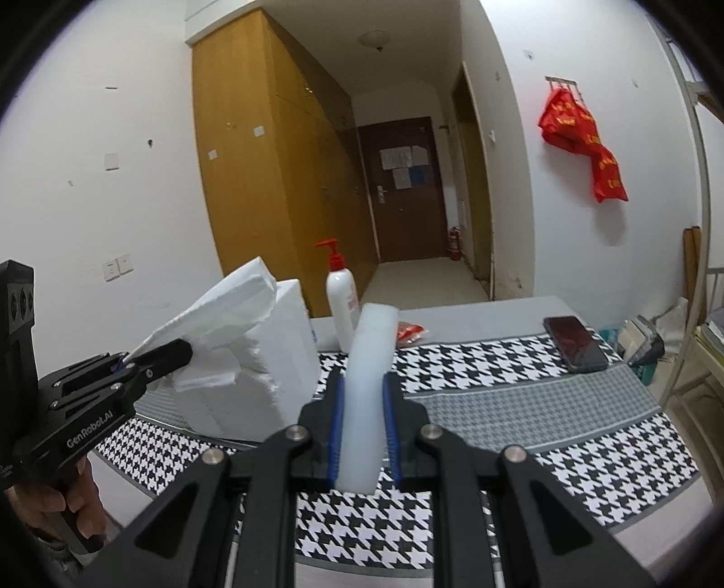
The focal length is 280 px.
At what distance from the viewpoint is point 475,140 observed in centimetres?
216.6

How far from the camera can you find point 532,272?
1231mm

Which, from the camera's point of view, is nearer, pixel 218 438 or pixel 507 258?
pixel 218 438

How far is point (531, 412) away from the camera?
27.7 centimetres

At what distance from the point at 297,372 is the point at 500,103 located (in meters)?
1.65

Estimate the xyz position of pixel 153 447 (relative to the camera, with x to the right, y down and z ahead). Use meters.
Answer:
(-0.329, 0.220, 0.301)

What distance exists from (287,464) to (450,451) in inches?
1.82

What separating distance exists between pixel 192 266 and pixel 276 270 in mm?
524

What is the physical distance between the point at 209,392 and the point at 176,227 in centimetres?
142.0

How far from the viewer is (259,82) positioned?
44.32 inches

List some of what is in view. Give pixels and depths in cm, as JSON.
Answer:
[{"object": "dark phone", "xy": [576, 344], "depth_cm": 34.7}, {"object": "pale translucent foam strip", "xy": [369, 376], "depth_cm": 12.5}]

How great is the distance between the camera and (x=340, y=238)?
93.34 inches

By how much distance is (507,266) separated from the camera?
168.3 centimetres

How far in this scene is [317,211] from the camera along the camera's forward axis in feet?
6.16

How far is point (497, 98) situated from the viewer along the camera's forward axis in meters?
1.10

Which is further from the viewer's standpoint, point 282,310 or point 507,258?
point 507,258

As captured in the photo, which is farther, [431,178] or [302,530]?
[431,178]

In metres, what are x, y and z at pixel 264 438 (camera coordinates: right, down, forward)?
(-0.123, 0.163, 0.304)
